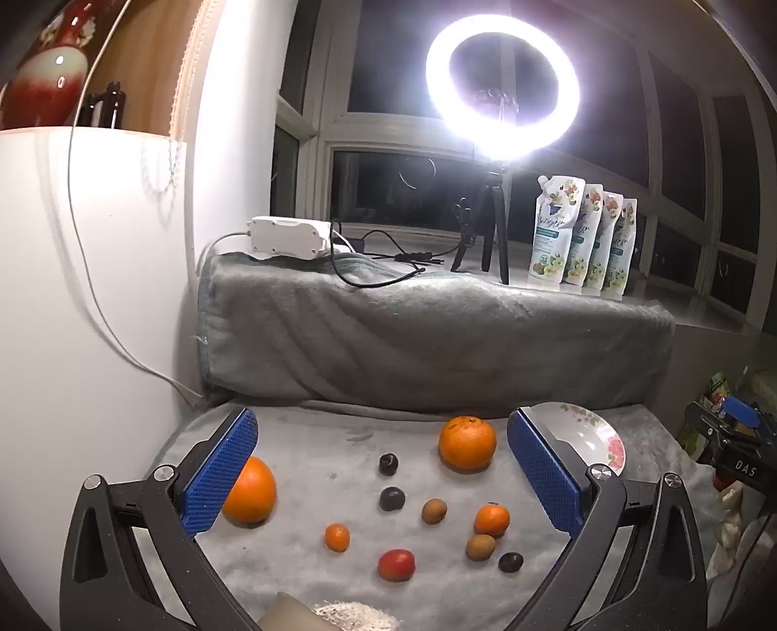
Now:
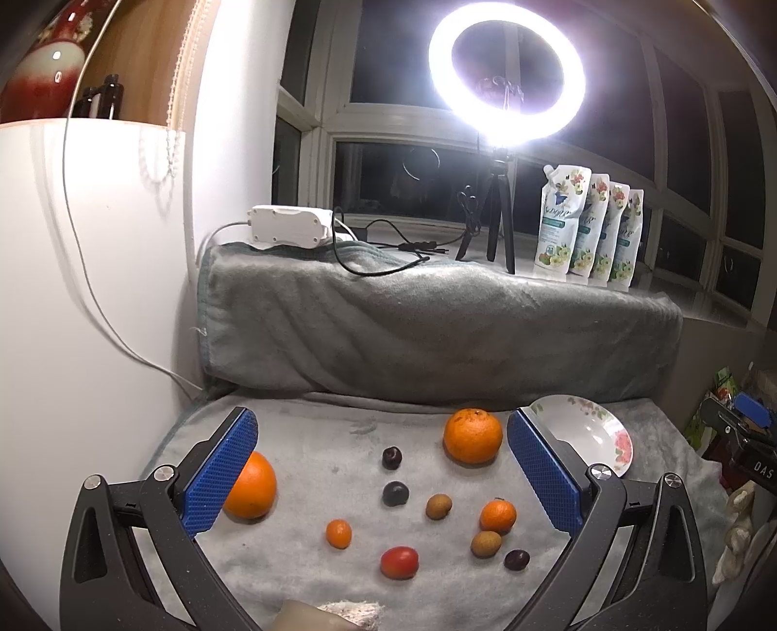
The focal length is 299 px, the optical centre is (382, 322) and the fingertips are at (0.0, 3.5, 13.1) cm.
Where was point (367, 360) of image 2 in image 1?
[363, 369]
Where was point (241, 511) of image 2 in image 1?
[240, 515]
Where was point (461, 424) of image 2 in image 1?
[455, 432]
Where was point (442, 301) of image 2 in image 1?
[436, 312]
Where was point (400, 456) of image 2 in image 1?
[397, 462]
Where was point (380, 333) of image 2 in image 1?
[376, 343]
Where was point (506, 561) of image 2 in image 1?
[500, 563]
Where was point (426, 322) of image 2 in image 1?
[421, 332]
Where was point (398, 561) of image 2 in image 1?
[395, 563]
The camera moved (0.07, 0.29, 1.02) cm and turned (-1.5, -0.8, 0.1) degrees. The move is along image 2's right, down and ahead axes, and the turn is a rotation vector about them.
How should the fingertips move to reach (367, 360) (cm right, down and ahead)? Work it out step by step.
In image 1: (363, 369)
Lens distortion: small
With the camera's turn undone = (363, 369) rotated by (1.5, 0.8, -0.1) degrees = (367, 361)
Parallax in y = 361 - 360 = 1 px, too small to triangulate
Estimated depth ~ 38.5 cm
Right of the camera = (x - centre x) * depth / focal length = (367 - 382) * 38.5 / 299 = -1.9 cm
Down from the camera = (y - centre y) * depth / focal length = (360 - 322) * 38.5 / 299 = 4.9 cm
Offset = (right, down, depth) - fingertips = (-1.9, 4.9, 38.5) - (0.0, 3.5, 13.1) = (-1.9, 1.4, 25.4) cm
If I closed now, would that point be between the fingertips? no
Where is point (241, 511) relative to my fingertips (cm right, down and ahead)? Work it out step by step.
In image 1: (240, 515)
Lens distortion: too large to triangulate
Estimated depth ~ 21.4 cm
Right of the camera ~ -13.2 cm
Down from the camera ~ 17.6 cm
Offset = (right, down, depth) - fingertips = (-13.2, 17.6, 21.4) - (0.0, 3.5, 13.1) = (-13.2, 14.1, 8.3) cm
If I closed now, would that point be between the fingertips? no
